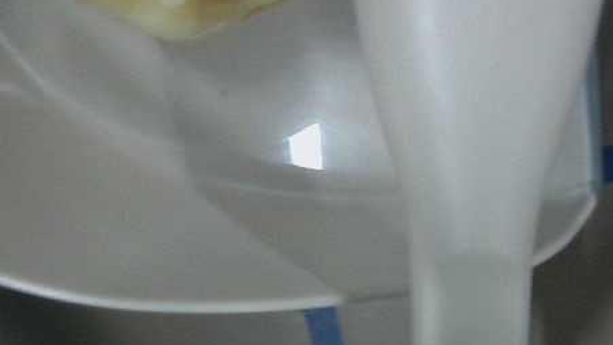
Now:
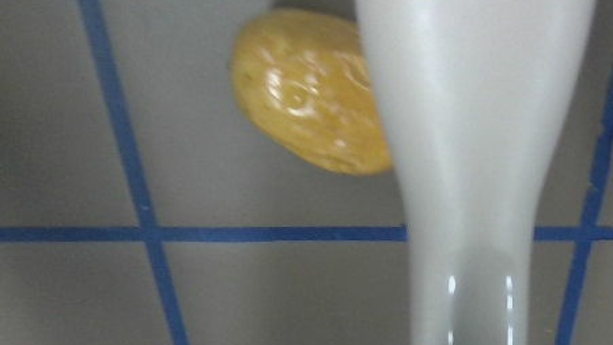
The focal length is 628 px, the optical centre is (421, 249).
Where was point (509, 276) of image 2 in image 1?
moved
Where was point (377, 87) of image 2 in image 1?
moved
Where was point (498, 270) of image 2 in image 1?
moved
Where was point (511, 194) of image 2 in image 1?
moved
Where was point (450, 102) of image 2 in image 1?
moved
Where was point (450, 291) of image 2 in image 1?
moved
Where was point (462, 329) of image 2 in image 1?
moved
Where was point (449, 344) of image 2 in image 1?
moved
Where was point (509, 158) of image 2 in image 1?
moved
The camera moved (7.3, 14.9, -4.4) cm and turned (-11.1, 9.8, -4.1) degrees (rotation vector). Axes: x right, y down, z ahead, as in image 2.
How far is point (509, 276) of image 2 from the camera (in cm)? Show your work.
Match in image 1: it moved, so can't triangulate
Depth by eye: about 12.3 cm
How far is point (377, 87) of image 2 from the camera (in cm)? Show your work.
Match in image 1: it moved, so can't triangulate
Depth by eye: about 12.0 cm
